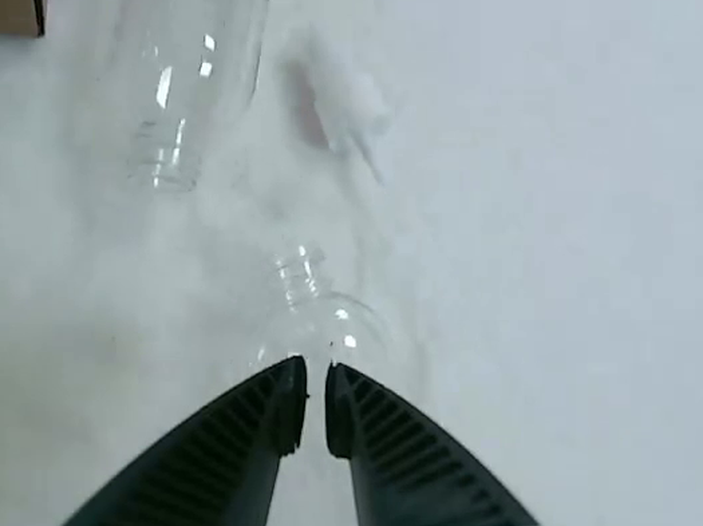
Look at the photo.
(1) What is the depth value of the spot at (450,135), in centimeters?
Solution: 23.8 cm
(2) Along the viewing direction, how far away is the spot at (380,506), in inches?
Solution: 3.5 in
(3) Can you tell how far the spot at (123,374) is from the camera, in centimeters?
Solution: 16.9 cm
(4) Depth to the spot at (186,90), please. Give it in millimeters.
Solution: 199 mm
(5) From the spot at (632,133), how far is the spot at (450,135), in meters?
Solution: 0.102 m
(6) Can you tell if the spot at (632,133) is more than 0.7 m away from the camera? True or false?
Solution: False
